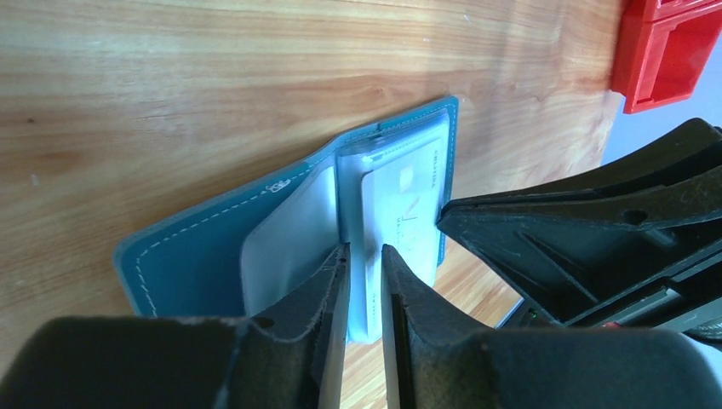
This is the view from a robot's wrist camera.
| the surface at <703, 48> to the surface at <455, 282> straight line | 440 mm |
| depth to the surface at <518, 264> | 184 mm |
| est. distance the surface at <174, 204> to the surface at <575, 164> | 468 mm |
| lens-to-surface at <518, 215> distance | 168 mm |
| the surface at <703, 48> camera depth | 431 mm |
